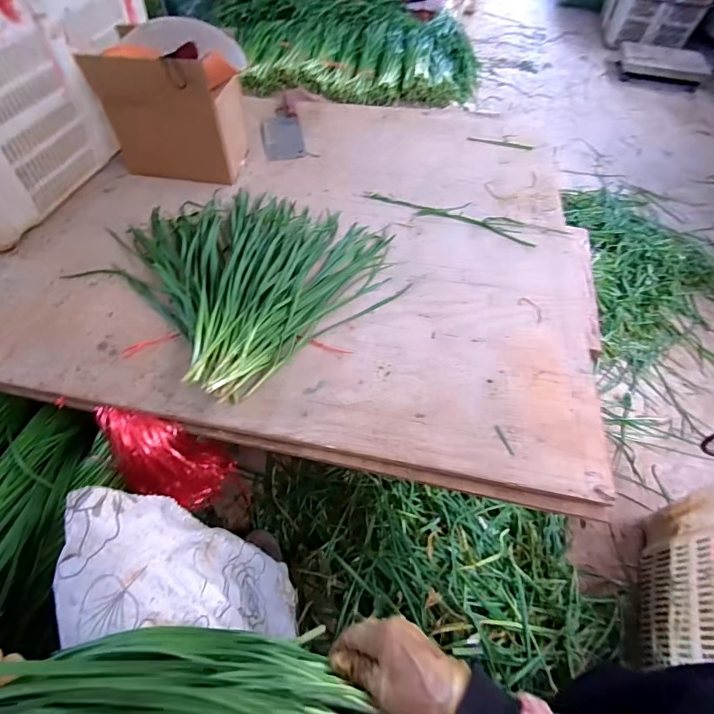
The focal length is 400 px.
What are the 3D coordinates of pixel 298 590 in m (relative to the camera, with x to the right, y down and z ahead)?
(-0.101, 0.393, 0.692)

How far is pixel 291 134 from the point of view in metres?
0.902

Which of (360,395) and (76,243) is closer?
(360,395)

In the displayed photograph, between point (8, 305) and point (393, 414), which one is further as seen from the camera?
point (8, 305)

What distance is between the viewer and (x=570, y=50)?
212.3 cm

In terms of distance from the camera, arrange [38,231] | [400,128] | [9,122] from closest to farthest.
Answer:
[9,122] → [38,231] → [400,128]

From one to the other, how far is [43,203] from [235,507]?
2.182ft

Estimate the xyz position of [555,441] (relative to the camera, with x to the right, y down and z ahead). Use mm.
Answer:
(241, 103, 505)

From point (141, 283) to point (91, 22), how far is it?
1.642 ft

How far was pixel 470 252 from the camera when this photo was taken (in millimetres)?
687

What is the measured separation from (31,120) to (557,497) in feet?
3.141

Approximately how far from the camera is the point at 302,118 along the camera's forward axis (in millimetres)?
939

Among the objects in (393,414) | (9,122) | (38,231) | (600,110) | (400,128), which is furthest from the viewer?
(600,110)

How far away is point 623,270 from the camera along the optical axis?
3.807 feet

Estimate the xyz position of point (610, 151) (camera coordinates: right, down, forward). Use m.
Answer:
(1.047, -0.855, 1.665)

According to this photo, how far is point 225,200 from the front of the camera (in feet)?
2.457

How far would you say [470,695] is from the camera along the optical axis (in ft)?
1.097

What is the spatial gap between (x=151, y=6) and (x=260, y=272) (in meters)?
2.114

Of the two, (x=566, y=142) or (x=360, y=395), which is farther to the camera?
(x=566, y=142)

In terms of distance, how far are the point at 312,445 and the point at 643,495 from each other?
75.4 cm

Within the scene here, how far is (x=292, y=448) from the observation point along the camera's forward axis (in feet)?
1.643

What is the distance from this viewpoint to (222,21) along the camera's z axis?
1.435 m

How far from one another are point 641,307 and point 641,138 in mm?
1165
